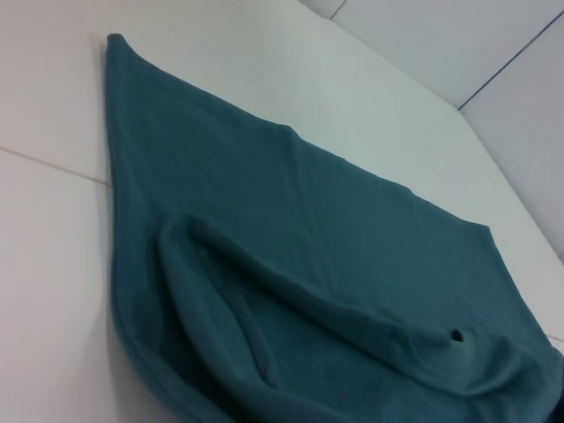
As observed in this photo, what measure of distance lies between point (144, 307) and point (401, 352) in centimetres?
20.1

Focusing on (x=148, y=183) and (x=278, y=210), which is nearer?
(x=148, y=183)

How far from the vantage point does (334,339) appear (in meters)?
0.364

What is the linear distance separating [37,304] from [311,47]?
0.605m

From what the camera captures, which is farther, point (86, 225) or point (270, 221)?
point (270, 221)

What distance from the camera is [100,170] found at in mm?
327

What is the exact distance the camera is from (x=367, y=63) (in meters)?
0.893

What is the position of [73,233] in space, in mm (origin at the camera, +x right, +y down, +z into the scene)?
(-106, 9, 283)

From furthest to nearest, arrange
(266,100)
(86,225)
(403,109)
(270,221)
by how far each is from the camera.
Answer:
(403,109) > (266,100) > (270,221) > (86,225)

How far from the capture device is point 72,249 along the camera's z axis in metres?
0.276

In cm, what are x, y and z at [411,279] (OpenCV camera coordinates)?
(12.5, 6.0, 49.8)

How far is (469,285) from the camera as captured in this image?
574 millimetres

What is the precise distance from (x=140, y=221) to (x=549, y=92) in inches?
36.62

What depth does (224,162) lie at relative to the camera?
420 millimetres

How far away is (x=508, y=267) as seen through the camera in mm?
703

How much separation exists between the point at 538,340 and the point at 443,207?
0.622 ft

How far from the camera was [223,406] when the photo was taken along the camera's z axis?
0.891 ft

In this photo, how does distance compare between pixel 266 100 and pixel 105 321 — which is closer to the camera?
pixel 105 321

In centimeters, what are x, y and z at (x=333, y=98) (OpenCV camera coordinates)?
(7.3, -14.9, 68.5)

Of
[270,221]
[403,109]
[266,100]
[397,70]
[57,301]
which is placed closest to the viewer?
[57,301]

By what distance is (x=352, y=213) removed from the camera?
0.506m

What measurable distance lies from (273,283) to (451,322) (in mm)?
223

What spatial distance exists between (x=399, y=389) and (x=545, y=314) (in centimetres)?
40.0
